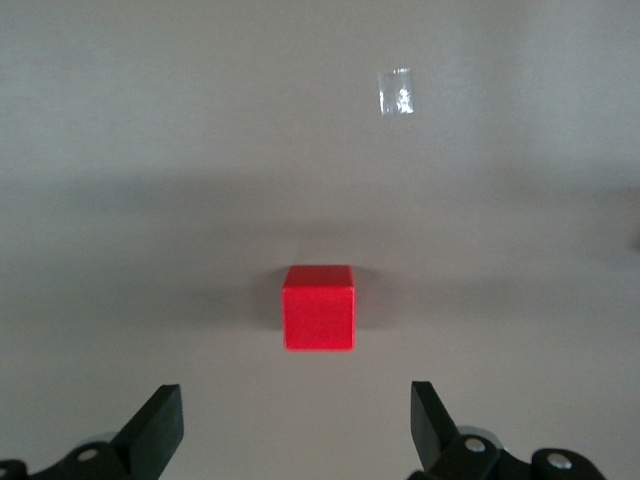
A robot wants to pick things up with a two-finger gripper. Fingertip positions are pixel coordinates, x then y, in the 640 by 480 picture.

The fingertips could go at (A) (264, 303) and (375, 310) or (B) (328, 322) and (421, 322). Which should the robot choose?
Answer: A

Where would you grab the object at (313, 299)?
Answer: [[273, 301], [366, 302]]

